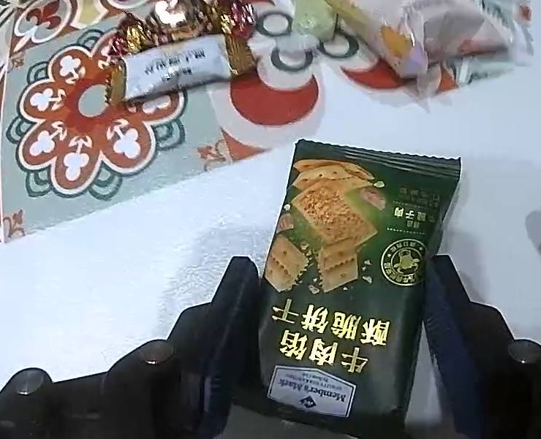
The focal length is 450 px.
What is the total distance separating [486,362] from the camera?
7.5 centimetres

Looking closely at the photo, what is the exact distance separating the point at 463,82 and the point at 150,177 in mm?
125

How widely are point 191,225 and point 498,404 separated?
0.344 ft

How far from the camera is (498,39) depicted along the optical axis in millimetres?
154

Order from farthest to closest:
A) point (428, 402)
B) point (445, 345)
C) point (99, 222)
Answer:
point (99, 222) > point (428, 402) > point (445, 345)

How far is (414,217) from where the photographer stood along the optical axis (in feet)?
0.40

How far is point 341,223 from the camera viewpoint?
0.12 metres

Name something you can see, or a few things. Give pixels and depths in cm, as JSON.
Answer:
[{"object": "green cracker packet", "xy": [356, 279], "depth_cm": 11.6}, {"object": "bench", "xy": [53, 301], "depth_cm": 13.7}]

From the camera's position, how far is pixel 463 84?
6.27 inches

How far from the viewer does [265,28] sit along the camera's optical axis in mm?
178

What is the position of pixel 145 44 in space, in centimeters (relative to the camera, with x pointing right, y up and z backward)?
(-5.2, 6.8, -16.7)

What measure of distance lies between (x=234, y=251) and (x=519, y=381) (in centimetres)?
9.2

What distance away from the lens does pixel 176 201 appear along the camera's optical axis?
148mm

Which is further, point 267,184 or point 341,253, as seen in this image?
point 267,184

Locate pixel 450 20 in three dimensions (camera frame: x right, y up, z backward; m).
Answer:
(0.065, 0.072, -0.142)

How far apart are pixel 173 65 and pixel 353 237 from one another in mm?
93

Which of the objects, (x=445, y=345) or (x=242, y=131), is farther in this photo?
(x=242, y=131)

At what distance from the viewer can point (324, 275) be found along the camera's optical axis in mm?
118
